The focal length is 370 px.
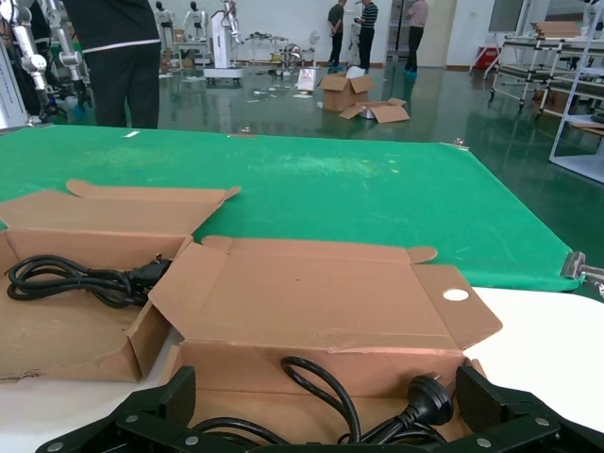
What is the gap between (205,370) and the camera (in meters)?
0.314

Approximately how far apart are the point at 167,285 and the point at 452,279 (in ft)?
0.978

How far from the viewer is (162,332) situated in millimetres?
363

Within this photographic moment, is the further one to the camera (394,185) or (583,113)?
(583,113)

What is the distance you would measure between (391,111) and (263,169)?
305.1 cm

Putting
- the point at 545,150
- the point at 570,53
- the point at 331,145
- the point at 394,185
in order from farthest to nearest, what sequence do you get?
the point at 570,53 > the point at 545,150 > the point at 331,145 > the point at 394,185

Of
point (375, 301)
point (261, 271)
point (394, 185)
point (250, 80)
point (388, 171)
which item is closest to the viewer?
point (375, 301)

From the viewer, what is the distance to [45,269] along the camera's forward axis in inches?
17.23

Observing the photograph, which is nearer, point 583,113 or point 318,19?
point 583,113

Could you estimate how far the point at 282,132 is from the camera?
10.674 feet

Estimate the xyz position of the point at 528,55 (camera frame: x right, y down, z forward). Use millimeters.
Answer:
(2663, -2047, 4322)

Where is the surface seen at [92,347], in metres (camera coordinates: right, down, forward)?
(-0.206, 0.117, 0.357)

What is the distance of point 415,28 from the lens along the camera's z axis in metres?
5.603

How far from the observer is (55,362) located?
34.0cm

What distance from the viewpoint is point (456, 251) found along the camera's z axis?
0.498 m

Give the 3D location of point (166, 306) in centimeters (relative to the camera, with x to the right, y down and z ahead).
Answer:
(-12.2, 6.9, 32.7)

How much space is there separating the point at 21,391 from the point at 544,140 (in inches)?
147.44

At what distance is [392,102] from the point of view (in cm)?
366.1

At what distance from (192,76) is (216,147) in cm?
567.5

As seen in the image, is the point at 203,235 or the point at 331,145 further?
the point at 331,145

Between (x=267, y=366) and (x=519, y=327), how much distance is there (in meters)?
0.279

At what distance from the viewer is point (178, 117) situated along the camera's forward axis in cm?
369.6

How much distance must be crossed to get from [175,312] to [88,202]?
0.370 metres
